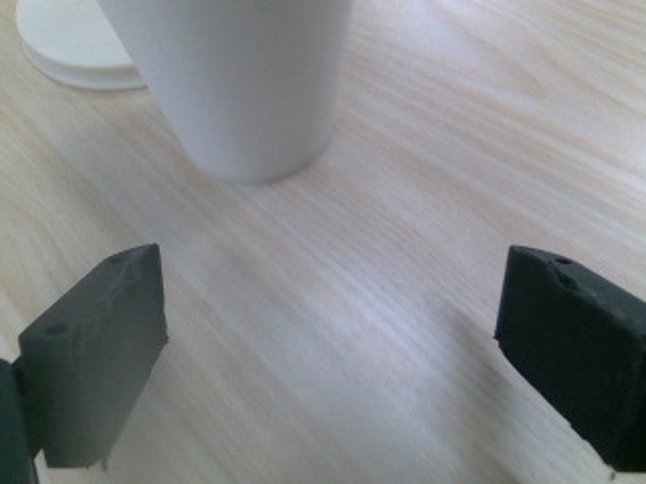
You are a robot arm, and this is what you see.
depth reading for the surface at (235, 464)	0.103 m
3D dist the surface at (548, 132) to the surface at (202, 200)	0.117 m
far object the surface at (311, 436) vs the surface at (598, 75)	the surface at (598, 75)
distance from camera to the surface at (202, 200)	0.139 m
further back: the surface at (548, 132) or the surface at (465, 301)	the surface at (548, 132)
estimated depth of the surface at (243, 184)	0.142 m
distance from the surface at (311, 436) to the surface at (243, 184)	0.079 m
